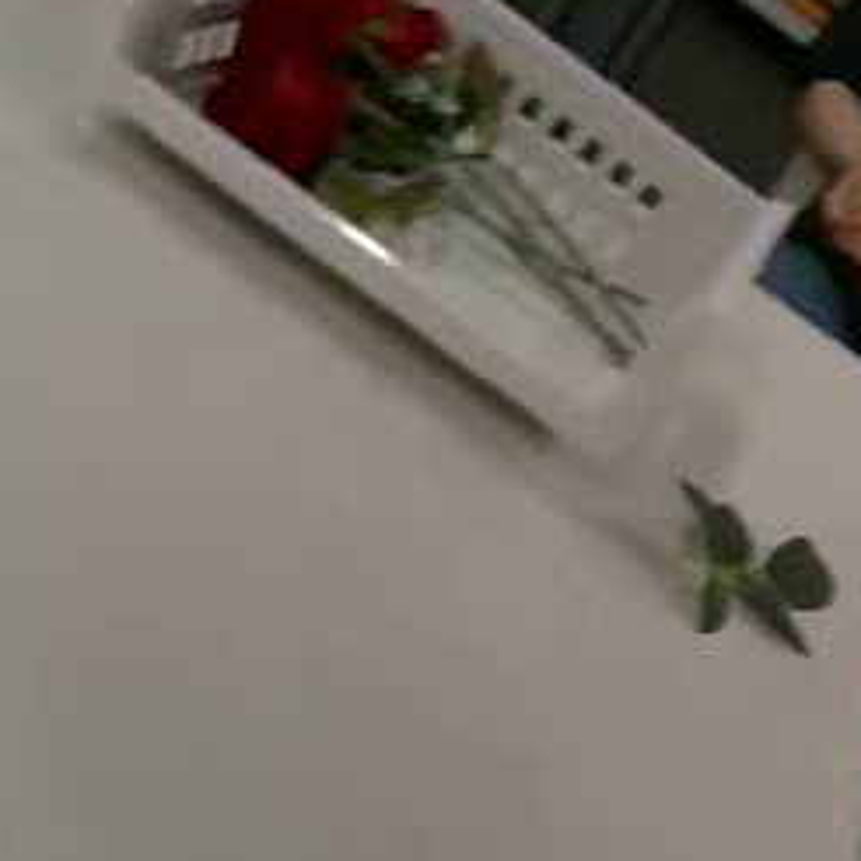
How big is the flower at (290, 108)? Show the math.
Physical size: about 7.5 cm
Edge pixels: (231, 64), (340, 146)
Size in pixels = sqrt((340 - 231)^2 + (146 - 64)^2) = 136 px
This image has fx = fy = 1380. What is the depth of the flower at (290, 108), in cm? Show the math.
Depth = focal length * physical size / size in pixels = 1380 * 7.5 / 136 = 76.1 cm
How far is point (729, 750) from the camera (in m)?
0.661
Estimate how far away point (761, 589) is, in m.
0.784
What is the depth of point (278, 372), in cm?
67.7
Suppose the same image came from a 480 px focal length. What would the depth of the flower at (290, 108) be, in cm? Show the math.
Depth = focal length * physical size / size in pixels = 480 * 7.5 / 136 = 26.5 cm
